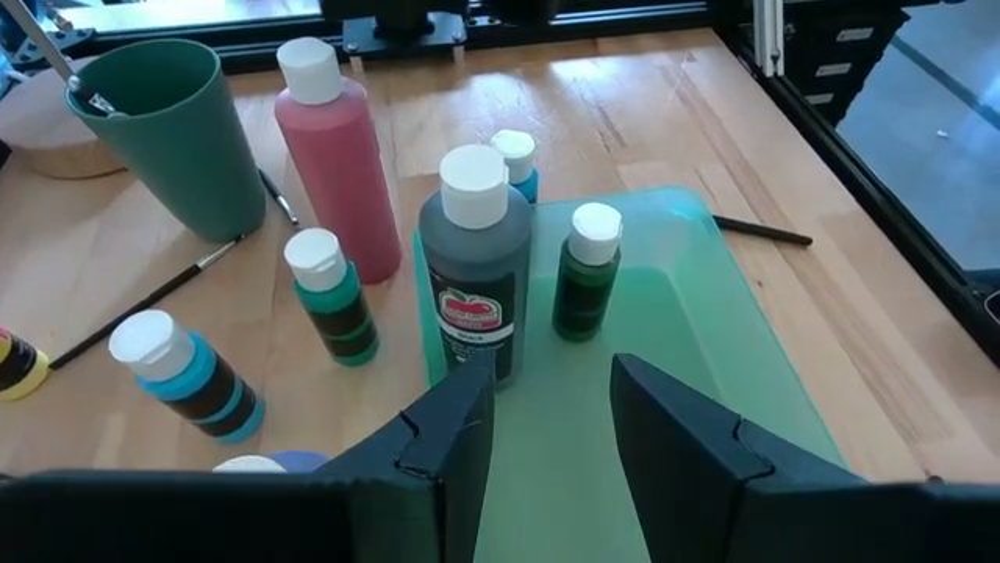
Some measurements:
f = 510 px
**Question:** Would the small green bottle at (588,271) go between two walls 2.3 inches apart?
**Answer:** Yes

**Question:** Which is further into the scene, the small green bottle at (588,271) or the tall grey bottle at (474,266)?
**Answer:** small green bottle

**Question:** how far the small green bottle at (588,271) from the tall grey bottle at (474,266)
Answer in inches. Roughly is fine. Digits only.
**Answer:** 4

